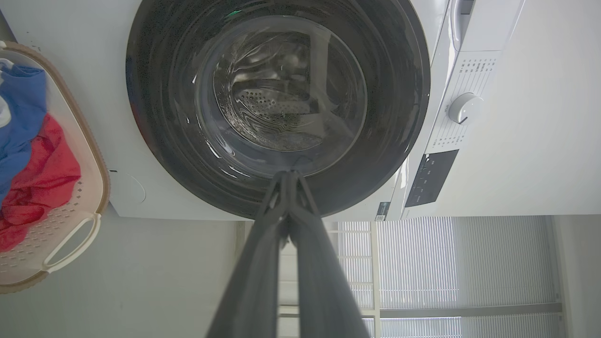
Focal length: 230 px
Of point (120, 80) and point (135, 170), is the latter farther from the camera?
yes
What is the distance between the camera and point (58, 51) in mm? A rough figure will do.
about 365mm
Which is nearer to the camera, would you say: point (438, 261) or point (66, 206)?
point (66, 206)
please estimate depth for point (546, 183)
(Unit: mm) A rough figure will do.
about 567mm
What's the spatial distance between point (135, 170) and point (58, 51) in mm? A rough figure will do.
about 256mm
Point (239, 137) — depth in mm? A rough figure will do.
about 502mm
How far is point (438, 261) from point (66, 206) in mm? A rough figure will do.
about 2449mm
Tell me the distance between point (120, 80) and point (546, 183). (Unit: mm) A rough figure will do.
about 975mm
